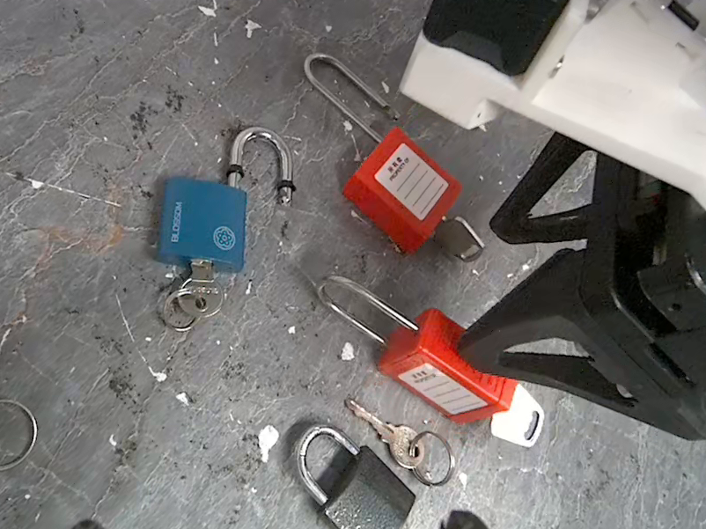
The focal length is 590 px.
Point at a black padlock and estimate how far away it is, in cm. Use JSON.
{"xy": [368, 507], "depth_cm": 23.2}
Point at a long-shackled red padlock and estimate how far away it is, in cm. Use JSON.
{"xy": [397, 188], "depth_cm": 28.3}
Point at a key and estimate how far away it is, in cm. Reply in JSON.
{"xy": [397, 434], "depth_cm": 25.8}
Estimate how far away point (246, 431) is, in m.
0.242
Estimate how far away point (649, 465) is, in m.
0.289
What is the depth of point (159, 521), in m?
0.221
